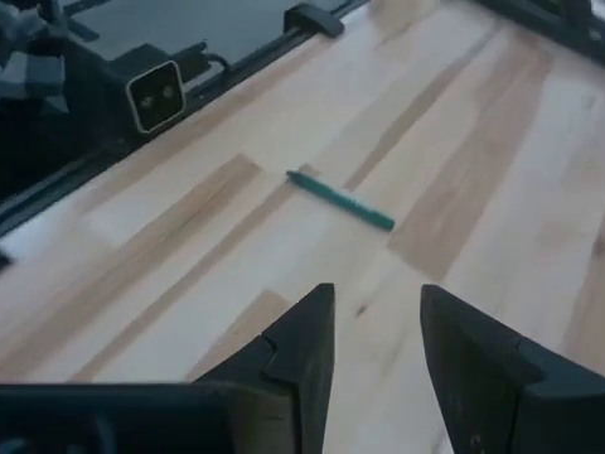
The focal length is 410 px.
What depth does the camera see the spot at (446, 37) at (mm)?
approx. 454 mm
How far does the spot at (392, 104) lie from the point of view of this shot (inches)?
approx. 14.7 in
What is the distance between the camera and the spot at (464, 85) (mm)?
approx. 406 mm
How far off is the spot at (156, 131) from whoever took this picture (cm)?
approx. 31.4 cm
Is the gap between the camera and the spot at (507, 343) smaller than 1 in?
no
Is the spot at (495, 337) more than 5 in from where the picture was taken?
no
